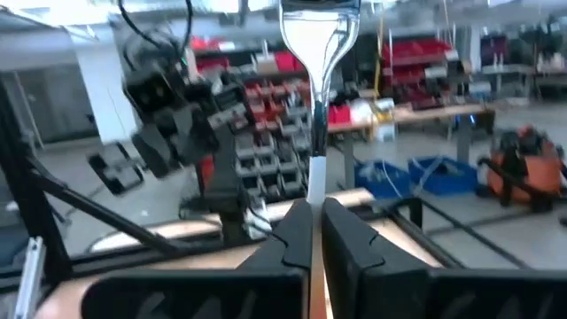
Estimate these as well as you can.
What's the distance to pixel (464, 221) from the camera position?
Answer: 2.12 m
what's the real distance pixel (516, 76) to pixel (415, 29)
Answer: 1.66 m
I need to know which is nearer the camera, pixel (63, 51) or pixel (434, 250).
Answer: pixel (434, 250)
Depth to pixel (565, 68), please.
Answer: 4.09 m
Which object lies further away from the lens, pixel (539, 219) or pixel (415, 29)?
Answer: pixel (415, 29)
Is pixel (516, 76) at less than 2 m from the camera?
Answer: no
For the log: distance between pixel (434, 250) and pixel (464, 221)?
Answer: 1.94 m
